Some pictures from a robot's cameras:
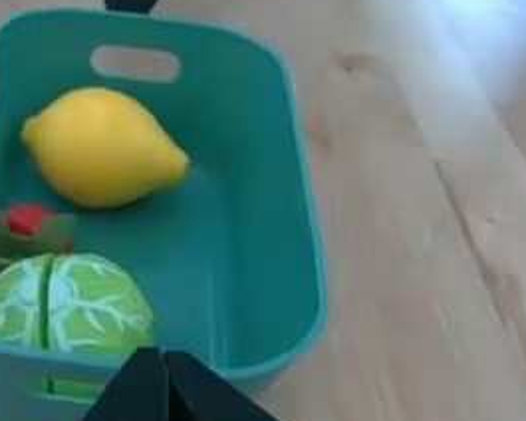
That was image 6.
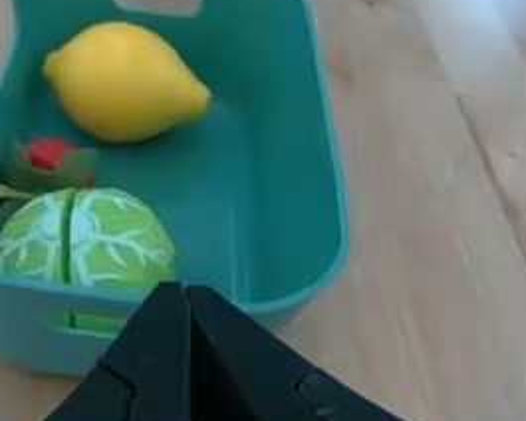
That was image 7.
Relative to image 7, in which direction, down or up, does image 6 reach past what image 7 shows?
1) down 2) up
2)

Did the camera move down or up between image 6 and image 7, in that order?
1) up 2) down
2)

